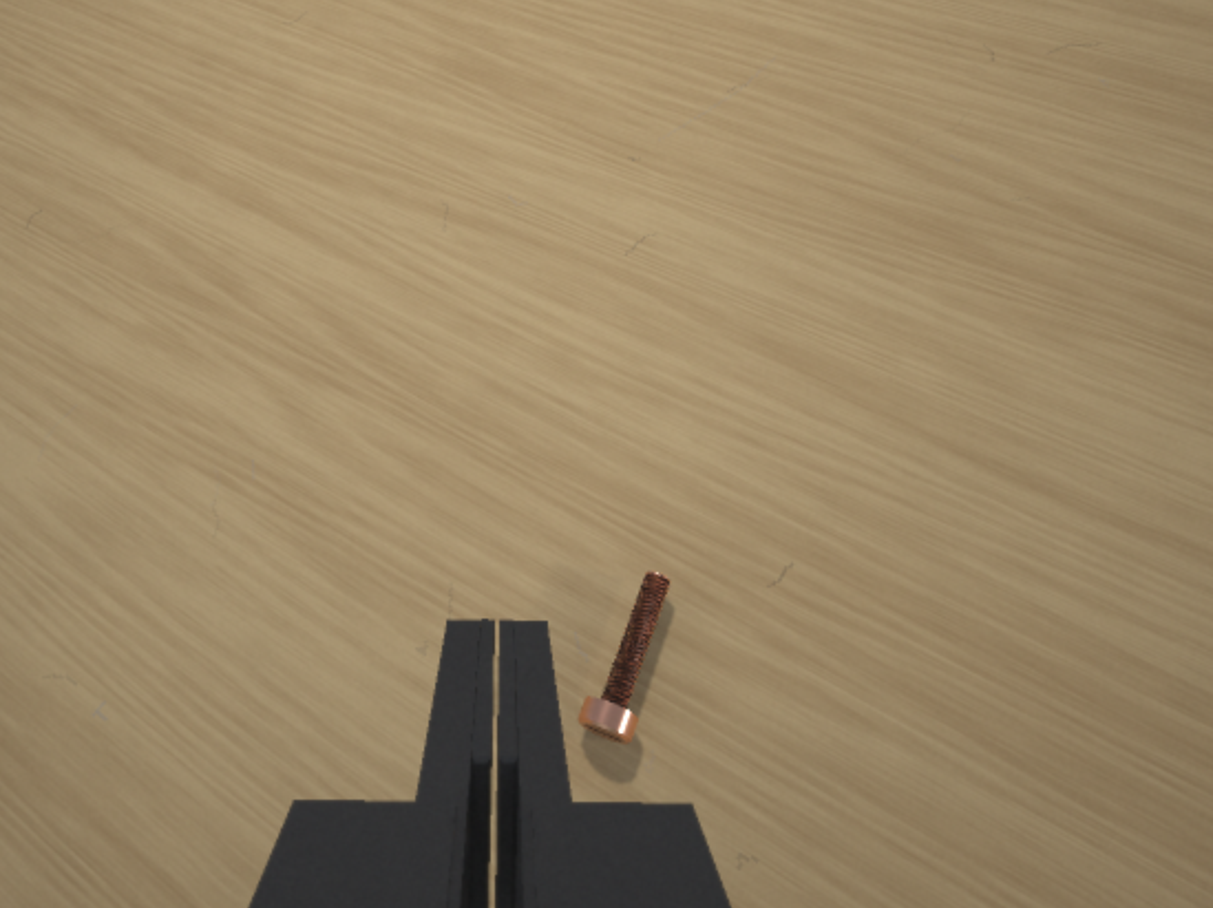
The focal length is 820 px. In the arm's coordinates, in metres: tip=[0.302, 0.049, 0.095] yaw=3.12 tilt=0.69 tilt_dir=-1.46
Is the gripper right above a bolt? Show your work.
Bolt: pixel (626, 666)
Spot straight below the gripper: (523, 740)
Gap right in the picture ≈ 0.021 m
Gap up in the picture ≈ 0.012 m
Picture right, in the arm's axes = (cos(yaw), sin(yaw)) = (cos(3.12), sin(3.12)) = (-1.000, 0.022)
Picture up, in the arm's axes = (-sin(yaw), cos(yaw)) = (-0.022, -1.000)
Move = gap right · picture right + gap up · picture up = 0.021 · (-1.000, 0.022) + 0.012 · (-0.022, -1.000) = (-0.021, -0.012) m
Target = tip + move = (0.302, 0.049) + (-0.021, -0.012) = (0.281, 0.037) m
Length of the move = √((-0.021)² + (-0.012)²) = 0.024 m
Lined up (within 0.02 m)? 0.024 ≥ 0.02, so no
